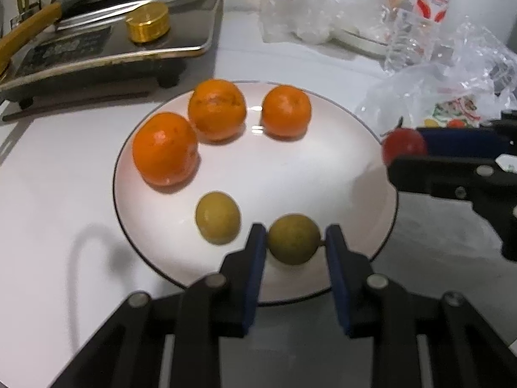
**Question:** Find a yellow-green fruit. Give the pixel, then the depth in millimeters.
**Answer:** (295, 239), 111 millimeters

